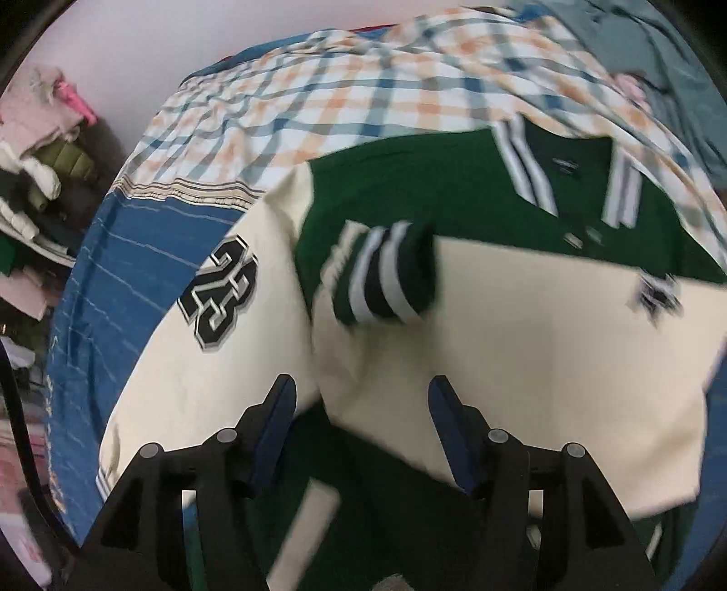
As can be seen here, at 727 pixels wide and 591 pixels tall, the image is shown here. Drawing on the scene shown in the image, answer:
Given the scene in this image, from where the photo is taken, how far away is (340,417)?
0.398 feet

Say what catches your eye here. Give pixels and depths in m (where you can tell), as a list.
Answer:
- green varsity jacket (408, 191): 0.154 m
- grey-blue garment (658, 54)
- white wall (158, 36)
- blue striped bedcover (132, 272): 0.199 m
- plaid sheet (341, 105): 0.210 m

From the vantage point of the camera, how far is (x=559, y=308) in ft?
0.415

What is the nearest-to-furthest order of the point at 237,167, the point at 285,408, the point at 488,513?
the point at 488,513
the point at 285,408
the point at 237,167

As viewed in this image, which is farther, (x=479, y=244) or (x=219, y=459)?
(x=479, y=244)

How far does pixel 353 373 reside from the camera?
0.126 m

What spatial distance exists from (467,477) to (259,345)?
0.351ft

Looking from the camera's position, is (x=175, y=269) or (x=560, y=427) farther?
(x=175, y=269)

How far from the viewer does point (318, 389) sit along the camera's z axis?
0.126m

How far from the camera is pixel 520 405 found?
11.7 cm

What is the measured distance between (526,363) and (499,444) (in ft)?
0.228

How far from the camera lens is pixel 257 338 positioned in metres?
0.131

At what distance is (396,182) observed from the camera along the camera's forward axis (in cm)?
15.8

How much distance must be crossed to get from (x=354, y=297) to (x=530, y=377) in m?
0.097

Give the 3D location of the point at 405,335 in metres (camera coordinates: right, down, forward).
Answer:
(0.019, 0.013, 0.129)

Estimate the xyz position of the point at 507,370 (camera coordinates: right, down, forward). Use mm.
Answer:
(71, 31, 123)

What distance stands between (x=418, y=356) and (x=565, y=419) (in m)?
0.090

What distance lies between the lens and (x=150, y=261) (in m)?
0.196
